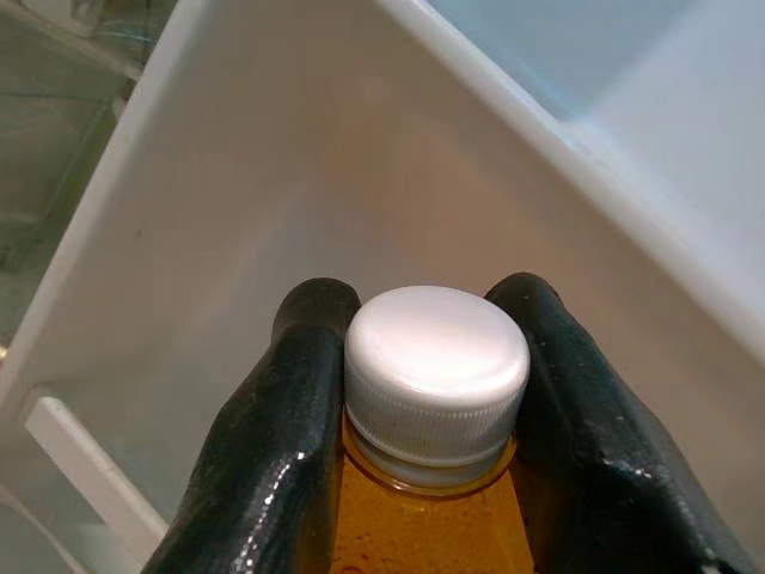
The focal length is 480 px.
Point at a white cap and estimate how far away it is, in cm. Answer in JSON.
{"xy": [436, 366], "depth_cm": 6.5}
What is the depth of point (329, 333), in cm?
7.3
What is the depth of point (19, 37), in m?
0.294
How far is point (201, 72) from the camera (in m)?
0.134
